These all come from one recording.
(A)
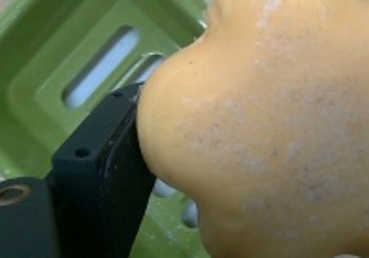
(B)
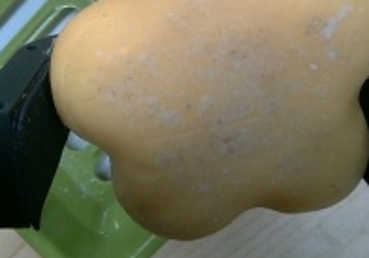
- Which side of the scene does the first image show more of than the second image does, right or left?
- Left
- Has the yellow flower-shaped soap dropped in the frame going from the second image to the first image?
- Yes
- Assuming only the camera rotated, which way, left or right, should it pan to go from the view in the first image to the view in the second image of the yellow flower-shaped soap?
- Right
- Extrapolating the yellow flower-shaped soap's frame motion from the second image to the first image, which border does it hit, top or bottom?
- Bottom
